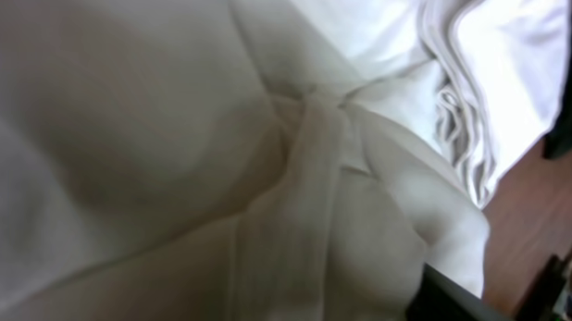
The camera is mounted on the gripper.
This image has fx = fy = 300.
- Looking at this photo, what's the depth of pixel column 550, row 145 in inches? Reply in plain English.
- Roughly 13.9 inches from the viewpoint.
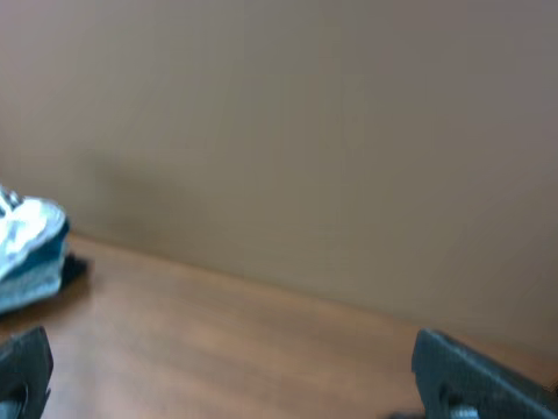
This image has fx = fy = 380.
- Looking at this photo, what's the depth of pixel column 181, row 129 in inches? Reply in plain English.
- Roughly 24.2 inches from the viewpoint.
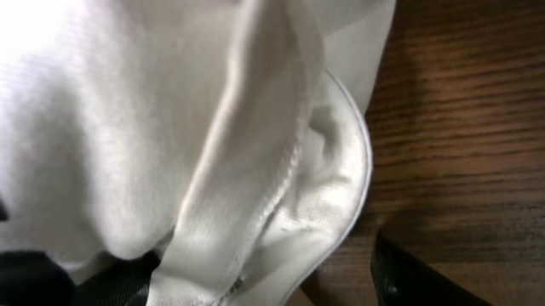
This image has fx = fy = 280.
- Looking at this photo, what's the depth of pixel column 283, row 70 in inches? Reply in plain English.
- Roughly 2.8 inches from the viewpoint.
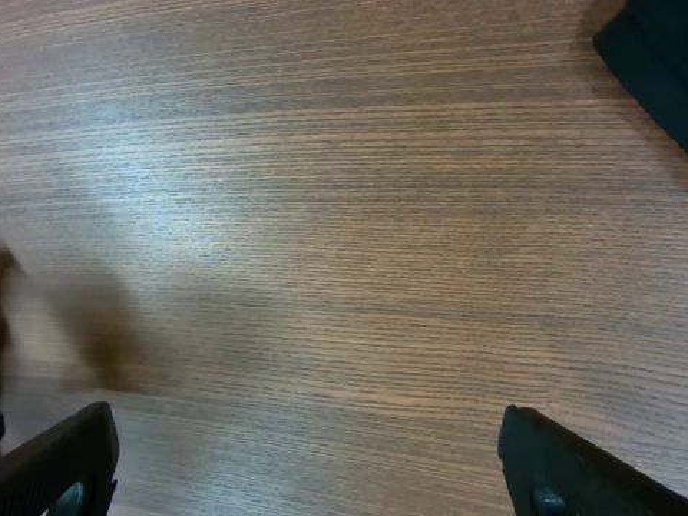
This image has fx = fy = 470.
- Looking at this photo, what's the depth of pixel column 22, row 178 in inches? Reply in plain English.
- Roughly 10.7 inches from the viewpoint.
